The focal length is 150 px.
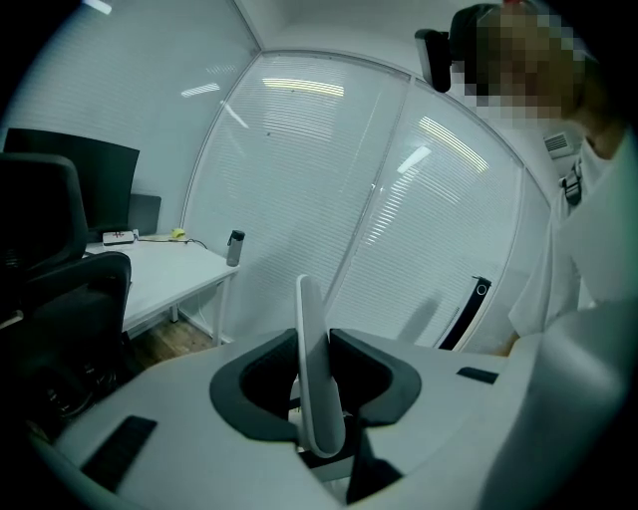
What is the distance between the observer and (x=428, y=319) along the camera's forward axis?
82.8cm

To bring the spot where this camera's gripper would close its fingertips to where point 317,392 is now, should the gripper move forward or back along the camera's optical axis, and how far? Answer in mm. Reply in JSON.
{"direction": "back", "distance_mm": 35}

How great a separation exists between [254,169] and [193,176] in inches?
19.74

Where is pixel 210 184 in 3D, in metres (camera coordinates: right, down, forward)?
(-0.699, -0.461, 0.816)

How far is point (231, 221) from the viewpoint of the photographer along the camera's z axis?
84.3 centimetres

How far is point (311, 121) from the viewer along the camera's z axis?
27.53 inches

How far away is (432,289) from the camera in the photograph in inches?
31.25

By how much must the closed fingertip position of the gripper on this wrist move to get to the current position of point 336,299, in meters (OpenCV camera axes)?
(0.103, 0.209, 0.751)

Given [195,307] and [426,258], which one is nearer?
[426,258]

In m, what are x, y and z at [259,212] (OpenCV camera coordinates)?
(-0.332, -0.243, 0.818)

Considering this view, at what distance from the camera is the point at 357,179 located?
742 mm

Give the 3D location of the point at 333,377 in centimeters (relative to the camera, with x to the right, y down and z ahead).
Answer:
(1.2, 9.0, 9.2)

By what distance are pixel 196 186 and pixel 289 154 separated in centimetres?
68.9

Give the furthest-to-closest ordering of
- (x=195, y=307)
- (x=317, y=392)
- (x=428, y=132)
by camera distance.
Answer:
(x=195, y=307), (x=428, y=132), (x=317, y=392)

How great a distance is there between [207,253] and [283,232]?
0.51m

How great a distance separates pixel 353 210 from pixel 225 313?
3.623 ft

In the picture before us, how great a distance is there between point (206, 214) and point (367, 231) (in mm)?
1013

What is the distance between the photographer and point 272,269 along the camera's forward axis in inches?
34.16

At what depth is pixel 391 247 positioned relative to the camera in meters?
0.78

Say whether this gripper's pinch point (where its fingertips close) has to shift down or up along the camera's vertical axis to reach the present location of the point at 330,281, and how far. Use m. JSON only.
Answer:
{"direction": "down", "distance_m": 0.099}

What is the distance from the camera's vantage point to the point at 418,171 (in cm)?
69.5

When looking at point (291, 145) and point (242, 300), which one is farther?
point (242, 300)

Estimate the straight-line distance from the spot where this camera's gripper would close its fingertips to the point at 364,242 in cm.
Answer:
73.7

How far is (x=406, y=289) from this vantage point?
2.660ft

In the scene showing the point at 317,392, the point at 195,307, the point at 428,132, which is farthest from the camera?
the point at 195,307

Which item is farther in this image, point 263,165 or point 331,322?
point 331,322

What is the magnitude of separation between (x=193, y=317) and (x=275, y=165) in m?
1.35
